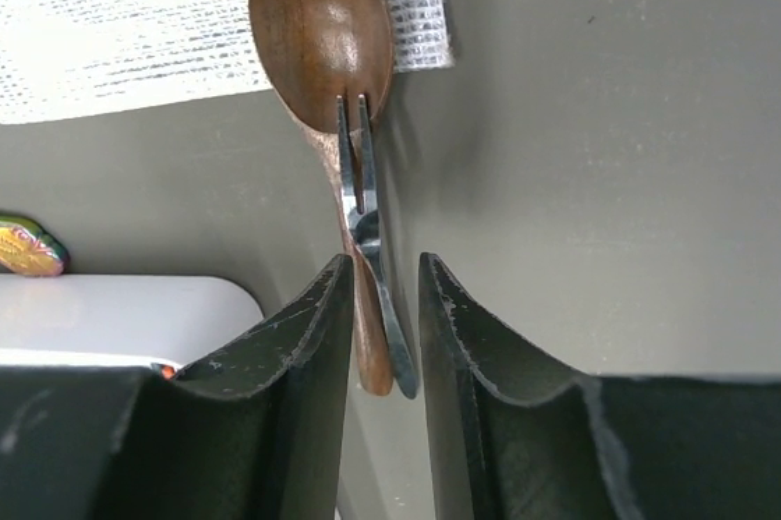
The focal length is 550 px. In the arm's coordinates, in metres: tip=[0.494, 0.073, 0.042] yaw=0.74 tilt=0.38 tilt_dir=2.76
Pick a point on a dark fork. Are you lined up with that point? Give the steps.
Dark fork: at (367, 219)
Spot straight below the gripper: (386, 259)
Gap right in the picture: about -0.004 m
Gap up in the picture: about 0.015 m
Picture right, in the arm's axes = (cos(yaw), sin(yaw)) = (cos(0.74), sin(0.74)) = (0.738, 0.674)
Picture up, in the arm's axes = (-sin(yaw), cos(yaw)) = (-0.674, 0.738)
Move = gap right * picture right + gap up * picture up = -0.004 * (0.738, 0.674) + 0.015 * (-0.674, 0.738) = (-0.013, 0.008) m
Goal = tip + move = (0.494, 0.073) + (-0.013, 0.008) = (0.481, 0.081) m
Length of the move = sqrt((-0.013)^2 + 0.008^2) = 0.015 m
Lined up (within 0.02 m)? 0.015 < 0.02, so yes
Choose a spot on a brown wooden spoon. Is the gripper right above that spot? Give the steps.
Brown wooden spoon: at (318, 24)
Spot straight below the gripper: (386, 259)
Gap right in the picture: about -0.017 m
Gap up in the picture: about 0.062 m
Picture right, in the arm's axes = (cos(yaw), sin(yaw)) = (cos(0.74), sin(0.74)) = (0.738, 0.674)
Picture up, in the arm's axes = (-sin(yaw), cos(yaw)) = (-0.674, 0.738)
Move = gap right * picture right + gap up * picture up = -0.017 * (0.738, 0.674) + 0.062 * (-0.674, 0.738) = (-0.054, 0.034) m
Goal = tip + move = (0.494, 0.073) + (-0.054, 0.034) = (0.440, 0.107) m
Length of the move = sqrt((-0.054)^2 + 0.034^2) = 0.064 m
Lined up (within 0.02 m)? 0.064 >= 0.02, so no
